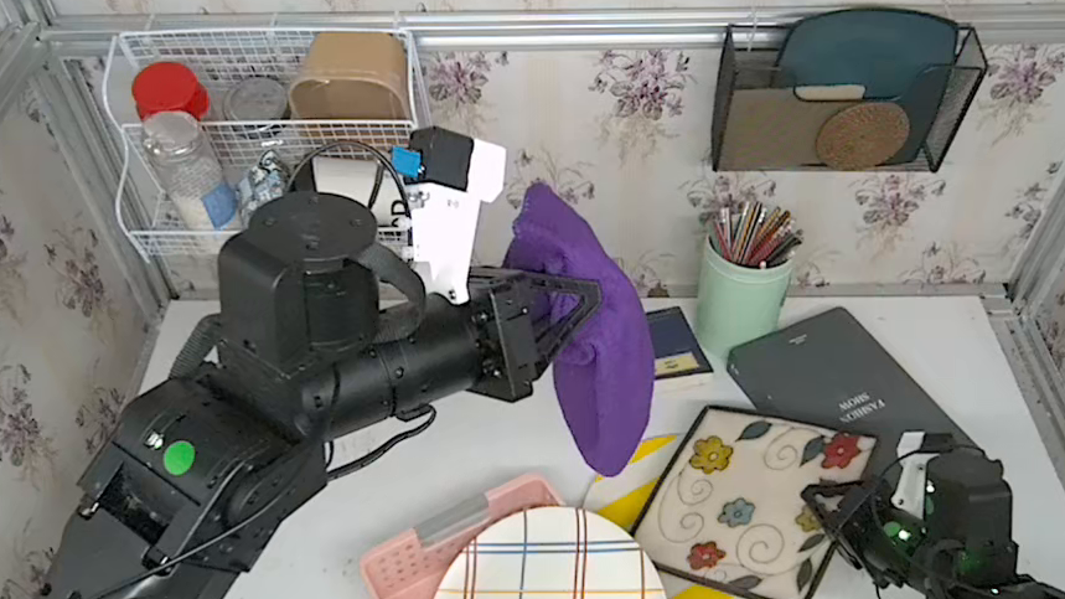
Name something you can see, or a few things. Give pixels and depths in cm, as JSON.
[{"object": "round cork coaster", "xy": [857, 135], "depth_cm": 99.6}]
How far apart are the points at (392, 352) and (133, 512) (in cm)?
14.0
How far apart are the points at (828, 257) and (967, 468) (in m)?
0.572
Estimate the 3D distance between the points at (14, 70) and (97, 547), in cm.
71.6
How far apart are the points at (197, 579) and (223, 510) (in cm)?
3.4
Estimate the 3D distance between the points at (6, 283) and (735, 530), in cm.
79.9
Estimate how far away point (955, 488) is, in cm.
70.4
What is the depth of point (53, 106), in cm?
100.2
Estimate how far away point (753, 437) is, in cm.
97.9
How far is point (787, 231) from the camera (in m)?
1.077
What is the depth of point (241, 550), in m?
0.413
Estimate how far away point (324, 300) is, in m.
0.401
